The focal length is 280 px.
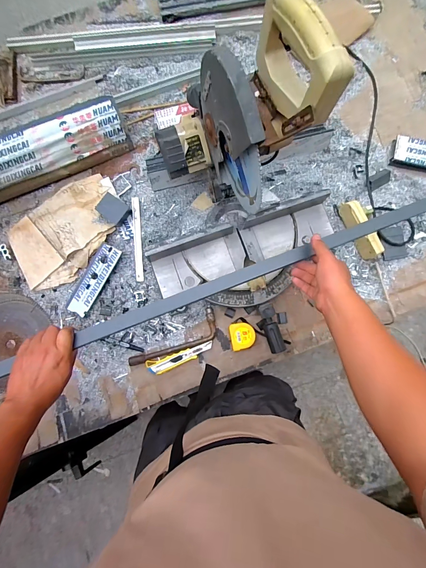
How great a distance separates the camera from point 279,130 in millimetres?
469

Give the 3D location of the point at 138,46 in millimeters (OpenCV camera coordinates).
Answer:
(-226, -721, 861)

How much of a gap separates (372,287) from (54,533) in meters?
1.75

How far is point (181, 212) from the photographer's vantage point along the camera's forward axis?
800 mm

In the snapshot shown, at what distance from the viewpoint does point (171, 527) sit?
28.2 cm

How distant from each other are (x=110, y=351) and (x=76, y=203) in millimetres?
430

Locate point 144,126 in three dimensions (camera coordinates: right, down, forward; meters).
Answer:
(-0.204, -0.466, 0.840)

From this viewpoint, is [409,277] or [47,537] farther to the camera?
[47,537]

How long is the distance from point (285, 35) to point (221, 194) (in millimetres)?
345

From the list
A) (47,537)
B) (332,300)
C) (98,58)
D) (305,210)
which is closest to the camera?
(332,300)

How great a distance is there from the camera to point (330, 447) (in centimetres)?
141.4

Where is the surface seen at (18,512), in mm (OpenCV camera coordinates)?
(-933, 1098, 1365)

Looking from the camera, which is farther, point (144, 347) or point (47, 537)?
point (47, 537)

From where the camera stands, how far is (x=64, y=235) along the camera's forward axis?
0.80 metres

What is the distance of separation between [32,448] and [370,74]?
1.43 metres

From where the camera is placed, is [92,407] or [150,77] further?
[150,77]

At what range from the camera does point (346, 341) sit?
0.43 metres

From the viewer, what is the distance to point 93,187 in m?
0.81

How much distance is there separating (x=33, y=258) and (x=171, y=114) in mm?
556

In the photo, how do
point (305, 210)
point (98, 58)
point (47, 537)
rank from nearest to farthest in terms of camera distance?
1. point (305, 210)
2. point (98, 58)
3. point (47, 537)

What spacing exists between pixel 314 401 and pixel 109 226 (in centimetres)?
129.4

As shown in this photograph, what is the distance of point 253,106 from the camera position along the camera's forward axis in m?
0.37

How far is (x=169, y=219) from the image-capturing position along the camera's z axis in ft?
2.64
